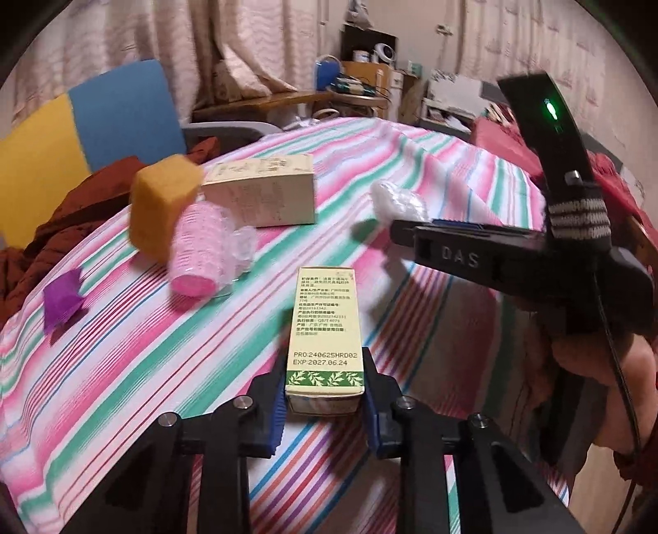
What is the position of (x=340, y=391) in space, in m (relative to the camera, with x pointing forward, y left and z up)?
(0.089, -0.006, -0.039)

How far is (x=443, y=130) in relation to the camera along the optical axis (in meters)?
1.84

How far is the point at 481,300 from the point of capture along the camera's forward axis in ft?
0.50

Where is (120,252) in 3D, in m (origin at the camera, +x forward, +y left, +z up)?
(0.193, 0.205, 0.035)

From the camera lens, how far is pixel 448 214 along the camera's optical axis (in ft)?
0.73

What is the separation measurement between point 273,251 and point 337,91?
1688 mm

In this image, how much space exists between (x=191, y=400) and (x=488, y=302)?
19.5cm

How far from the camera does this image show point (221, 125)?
0.60 m

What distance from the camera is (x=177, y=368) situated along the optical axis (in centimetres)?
12.2

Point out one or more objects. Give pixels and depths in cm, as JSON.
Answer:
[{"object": "striped tablecloth", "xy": [123, 369], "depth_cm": 11.6}, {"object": "narrow yellow-green box", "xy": [326, 324], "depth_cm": 11.0}]

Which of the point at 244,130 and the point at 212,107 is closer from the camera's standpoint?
the point at 244,130

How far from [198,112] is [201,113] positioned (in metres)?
0.03

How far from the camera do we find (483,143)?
0.89 metres

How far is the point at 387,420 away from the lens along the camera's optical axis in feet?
0.24

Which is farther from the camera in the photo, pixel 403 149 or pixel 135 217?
pixel 403 149

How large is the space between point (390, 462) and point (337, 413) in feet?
0.11

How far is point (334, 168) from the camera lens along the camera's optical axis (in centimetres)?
29.9

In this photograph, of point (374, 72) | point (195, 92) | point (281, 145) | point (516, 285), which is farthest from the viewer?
point (374, 72)
